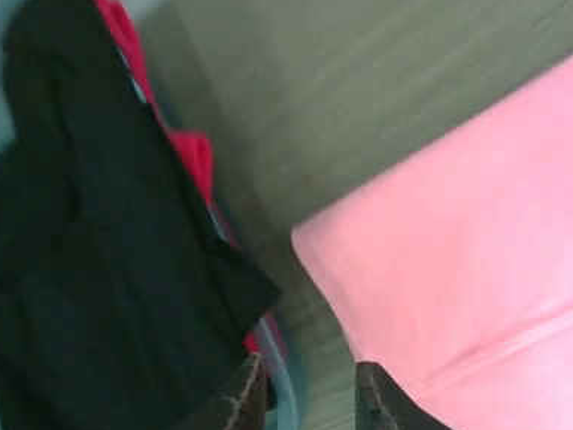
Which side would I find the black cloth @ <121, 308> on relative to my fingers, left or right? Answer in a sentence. The answer is left.
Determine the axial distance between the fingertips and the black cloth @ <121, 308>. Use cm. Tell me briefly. Looks like 13.9 centimeters.
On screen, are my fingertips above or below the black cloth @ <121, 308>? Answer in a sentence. The fingertips appear below the black cloth @ <121, 308> in the photo.
